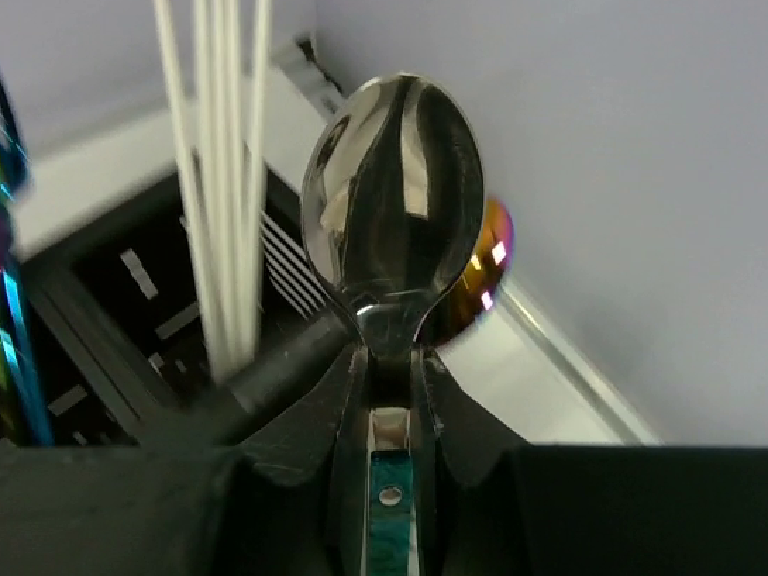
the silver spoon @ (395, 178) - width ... 1.7 in
